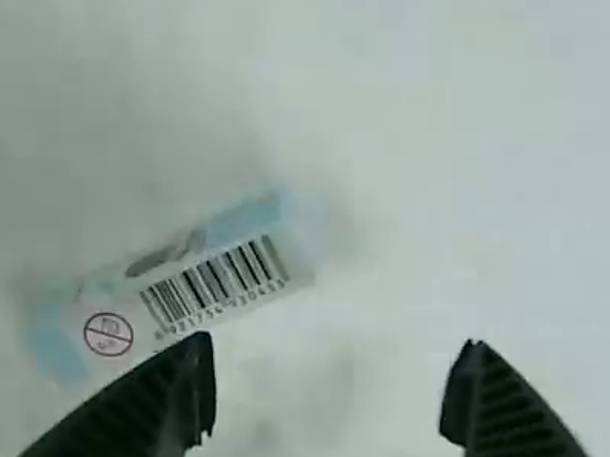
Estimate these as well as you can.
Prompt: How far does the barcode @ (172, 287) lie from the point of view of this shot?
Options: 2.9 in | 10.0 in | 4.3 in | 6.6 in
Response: 6.6 in

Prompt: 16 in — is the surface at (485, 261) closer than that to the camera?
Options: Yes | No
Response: Yes

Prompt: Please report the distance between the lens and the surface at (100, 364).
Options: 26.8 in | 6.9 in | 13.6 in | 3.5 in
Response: 6.9 in

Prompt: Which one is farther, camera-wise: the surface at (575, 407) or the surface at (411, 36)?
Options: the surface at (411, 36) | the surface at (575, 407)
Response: the surface at (575, 407)

